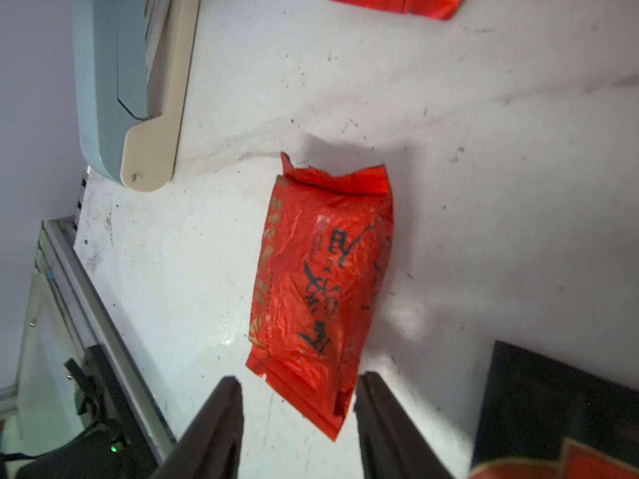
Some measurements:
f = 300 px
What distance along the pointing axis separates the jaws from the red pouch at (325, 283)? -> around 26 millimetres
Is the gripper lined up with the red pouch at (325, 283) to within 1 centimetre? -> no
